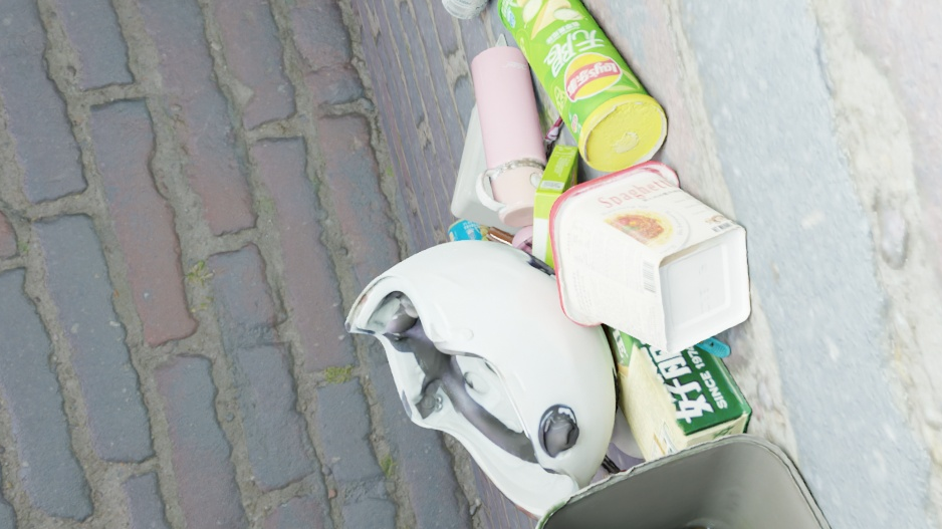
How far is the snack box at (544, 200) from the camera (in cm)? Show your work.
Edge pixels: (568, 145), (536, 257)
Real size parallel to the image plane ≈ 11.3 cm
Size in the image = √((568 - 536)² + (257 - 145)²) = 116 px
Focal length ≈ 920 px
Depth = focal length × real size / size in the image = 920 × 11.3 / 116 = 89.6 cm
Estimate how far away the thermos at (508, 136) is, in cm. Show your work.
Edge pixels: (504, 45), (516, 228)
Real size parallel to the image plane ≈ 19.9 cm
Size in the image = √((516 - 504)² + (228 - 45)²) = 183 px
Depth = focal length × real size / size in the image = 920 × 19.9 / 183 = 100.0 cm
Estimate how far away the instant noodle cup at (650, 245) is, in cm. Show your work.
Edge pixels: (553, 256), (747, 256)
Real size parallel to the image plane ≈ 14.1 cm
Size in the image = 747 - 553 = 194 px
Depth = focal length × real size / size in the image = 920 × 14.1 / 194 = 66.9 cm
